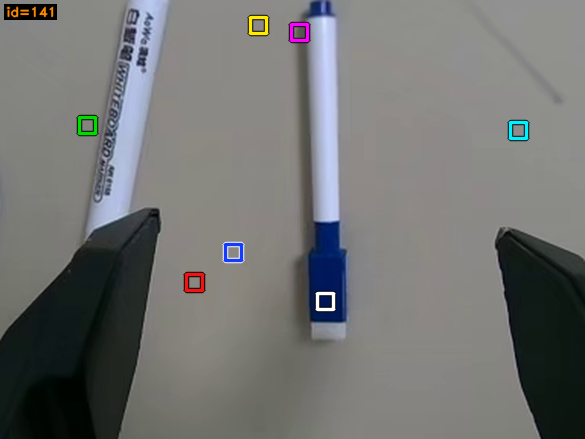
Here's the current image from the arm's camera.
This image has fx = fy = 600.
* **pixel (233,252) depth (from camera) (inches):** 8.7
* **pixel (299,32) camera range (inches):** 8.1
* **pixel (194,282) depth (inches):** 8.9
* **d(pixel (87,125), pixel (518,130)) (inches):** 6.0
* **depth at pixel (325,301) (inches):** 8.3
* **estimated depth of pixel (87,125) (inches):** 8.7
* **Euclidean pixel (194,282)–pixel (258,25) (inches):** 3.8
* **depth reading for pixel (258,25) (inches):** 8.2
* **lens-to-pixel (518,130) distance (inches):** 7.9
